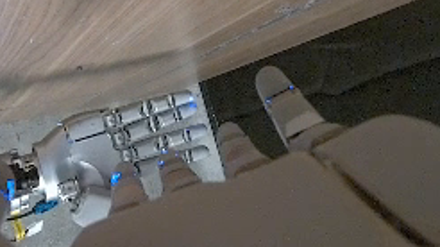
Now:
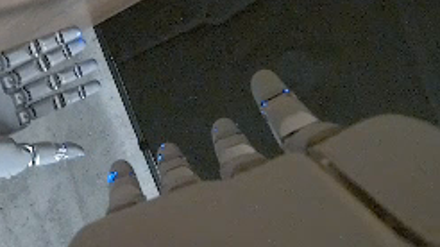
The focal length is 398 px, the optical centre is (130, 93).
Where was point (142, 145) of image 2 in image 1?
hidden
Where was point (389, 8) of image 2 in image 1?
out of view
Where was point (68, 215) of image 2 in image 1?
out of view
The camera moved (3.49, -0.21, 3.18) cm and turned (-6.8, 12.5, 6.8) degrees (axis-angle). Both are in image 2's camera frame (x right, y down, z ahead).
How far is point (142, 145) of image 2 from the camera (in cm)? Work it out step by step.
Match in image 1: hidden, so can't triangulate
Depth ~ 105.5 cm
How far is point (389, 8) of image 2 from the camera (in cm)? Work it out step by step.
Match in image 1: out of view, so can't triangulate
Depth ~ 51.7 cm
